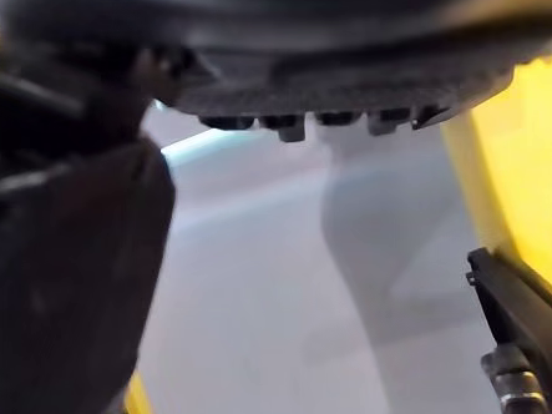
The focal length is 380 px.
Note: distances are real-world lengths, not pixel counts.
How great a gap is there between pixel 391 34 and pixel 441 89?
19 millimetres

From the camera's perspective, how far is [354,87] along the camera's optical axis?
65 millimetres

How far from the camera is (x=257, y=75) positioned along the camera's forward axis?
0.197ft

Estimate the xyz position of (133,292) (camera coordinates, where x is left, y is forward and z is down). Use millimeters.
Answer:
(24, 65, 15)

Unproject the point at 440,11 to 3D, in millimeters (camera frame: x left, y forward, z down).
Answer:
(-23, 52, -27)

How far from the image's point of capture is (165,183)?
0.210 ft

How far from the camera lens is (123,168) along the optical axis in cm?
5.4

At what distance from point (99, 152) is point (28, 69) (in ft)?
0.045

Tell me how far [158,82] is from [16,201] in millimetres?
27

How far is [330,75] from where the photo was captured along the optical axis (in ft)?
0.201

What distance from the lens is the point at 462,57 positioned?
60 mm

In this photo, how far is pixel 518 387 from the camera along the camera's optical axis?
0.179 meters

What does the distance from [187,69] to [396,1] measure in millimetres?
32

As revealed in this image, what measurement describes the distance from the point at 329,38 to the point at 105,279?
0.049 metres

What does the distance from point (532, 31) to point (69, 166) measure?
0.070m

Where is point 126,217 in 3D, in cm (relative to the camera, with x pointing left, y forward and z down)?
(2.3, 5.7, 0.2)

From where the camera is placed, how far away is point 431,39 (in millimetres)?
56

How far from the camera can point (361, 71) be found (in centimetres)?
6.0
